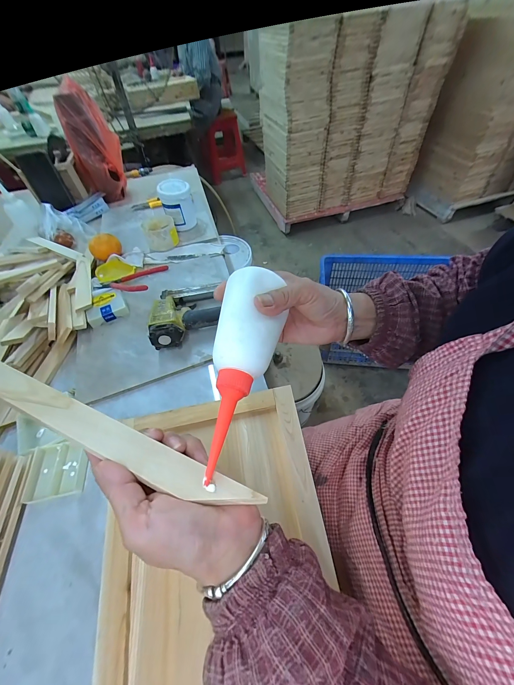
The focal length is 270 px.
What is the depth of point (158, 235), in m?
0.642
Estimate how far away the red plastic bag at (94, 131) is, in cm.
77.6
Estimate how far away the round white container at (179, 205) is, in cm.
69.9
